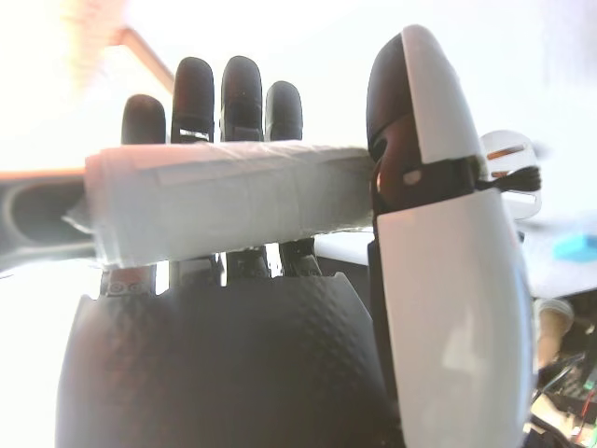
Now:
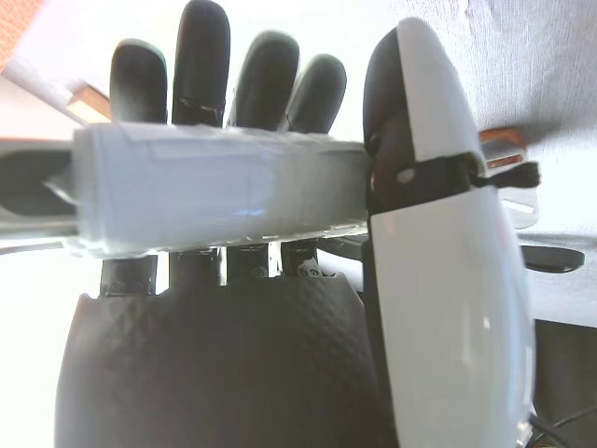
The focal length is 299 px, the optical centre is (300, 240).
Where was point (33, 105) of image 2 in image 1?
[41, 30]
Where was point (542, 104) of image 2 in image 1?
[542, 134]
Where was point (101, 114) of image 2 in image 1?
[140, 60]
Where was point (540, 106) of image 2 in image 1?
[540, 135]
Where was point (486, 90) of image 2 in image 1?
[510, 117]
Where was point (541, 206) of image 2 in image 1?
[507, 201]
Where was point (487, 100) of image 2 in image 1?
[507, 124]
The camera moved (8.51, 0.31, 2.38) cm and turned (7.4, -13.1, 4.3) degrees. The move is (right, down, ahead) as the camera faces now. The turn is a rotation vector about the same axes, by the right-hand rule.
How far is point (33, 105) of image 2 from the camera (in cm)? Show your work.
Same point in image 1: (41, 30)
Lens distortion: too large to triangulate
Estimated depth ≈ 25.8 cm
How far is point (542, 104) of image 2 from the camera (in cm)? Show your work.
Same point in image 1: (542, 134)
Lens distortion: too large to triangulate
Estimated depth ≈ 14.1 cm
